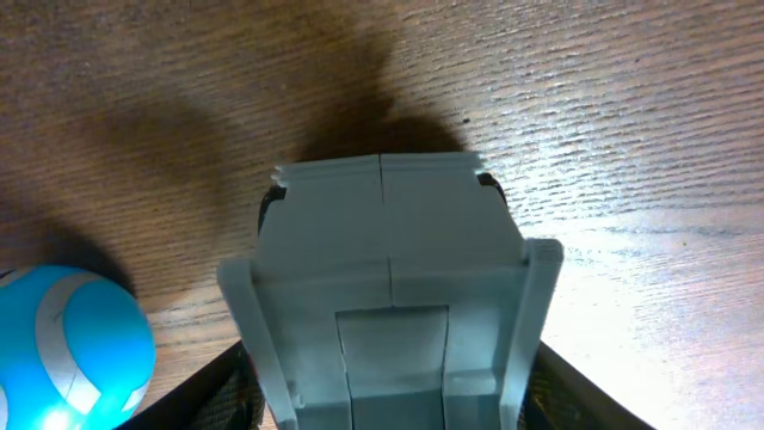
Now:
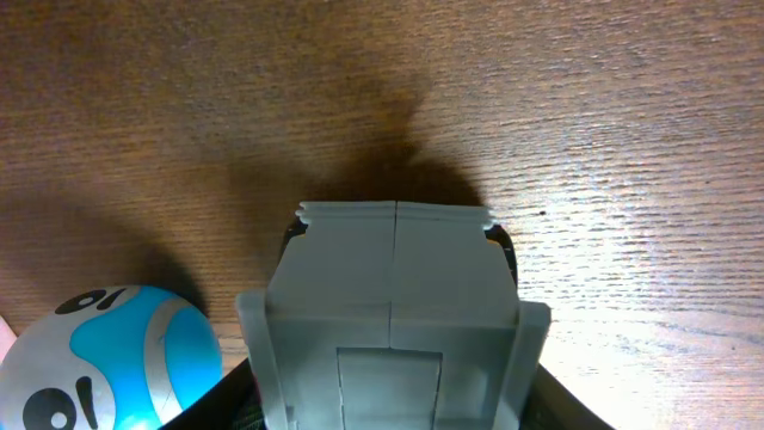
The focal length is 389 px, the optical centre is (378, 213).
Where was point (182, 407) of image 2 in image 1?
[100, 390]
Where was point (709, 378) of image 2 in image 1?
[665, 278]
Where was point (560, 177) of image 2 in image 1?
[478, 76]
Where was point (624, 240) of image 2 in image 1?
[560, 141]
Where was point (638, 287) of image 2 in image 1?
[582, 192]
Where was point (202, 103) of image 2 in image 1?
[47, 38]
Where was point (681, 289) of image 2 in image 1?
[625, 188]
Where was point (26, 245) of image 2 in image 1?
out of view
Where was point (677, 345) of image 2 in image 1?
[630, 249]
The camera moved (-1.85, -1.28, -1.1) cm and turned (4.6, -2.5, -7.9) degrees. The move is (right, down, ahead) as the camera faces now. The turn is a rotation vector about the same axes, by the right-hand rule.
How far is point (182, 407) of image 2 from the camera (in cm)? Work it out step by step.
Match in image 1: (100, 390)
Lens distortion: small
Without the rotation = (100, 390) rotated by (-4.6, 2.5, 7.9) degrees = (92, 383)
Disparity in x = 92 - 182 = -90 px
Pixels from centre = 92 - 378 = -286 px
Depth = (focal length * move right - pixels from centre * move ahead) / disparity = (389 * (-1.85) - (-286) * (-1.1)) / (-90) = (-719.65 - 314.6) / (-90) = -1034.25 / (-90) = 11.5 cm
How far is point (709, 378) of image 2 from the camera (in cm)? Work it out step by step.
Match in image 1: (665, 278)
Lens distortion: small
Without the rotation = (665, 278) rotated by (-4.6, 2.5, 7.9) degrees = (684, 356)
Disparity in x = 684 - 709 = -25 px
Pixels from centre = 684 - 378 = 306 px
Depth = (focal length * move right - pixels from centre * move ahead) / disparity = (389 * (-1.85) - 306 * (-1.1)) / (-25) = (-719.65 - (-336.6)) / (-25) = -383.05 / (-25) = 15.3 cm
